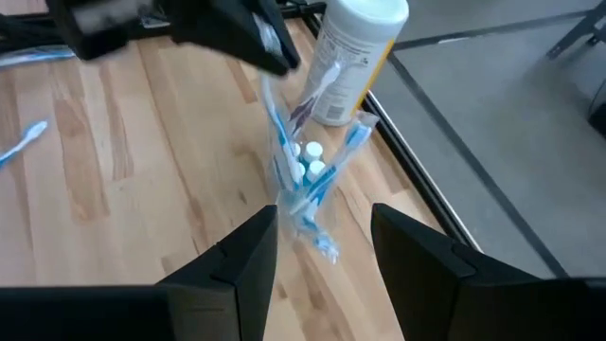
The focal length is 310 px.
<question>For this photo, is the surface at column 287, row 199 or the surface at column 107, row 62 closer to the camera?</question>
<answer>the surface at column 287, row 199</answer>
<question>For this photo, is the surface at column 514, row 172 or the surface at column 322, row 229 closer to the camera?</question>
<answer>the surface at column 322, row 229</answer>
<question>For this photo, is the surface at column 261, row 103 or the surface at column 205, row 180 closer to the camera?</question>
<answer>the surface at column 205, row 180</answer>
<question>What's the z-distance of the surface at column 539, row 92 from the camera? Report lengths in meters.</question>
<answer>2.174 m</answer>
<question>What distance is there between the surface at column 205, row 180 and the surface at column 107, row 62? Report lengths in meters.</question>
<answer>0.286 m</answer>
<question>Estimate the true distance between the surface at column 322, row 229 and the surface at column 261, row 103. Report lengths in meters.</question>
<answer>0.247 m</answer>
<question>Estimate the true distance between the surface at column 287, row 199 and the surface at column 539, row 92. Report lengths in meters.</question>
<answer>2.535 m</answer>
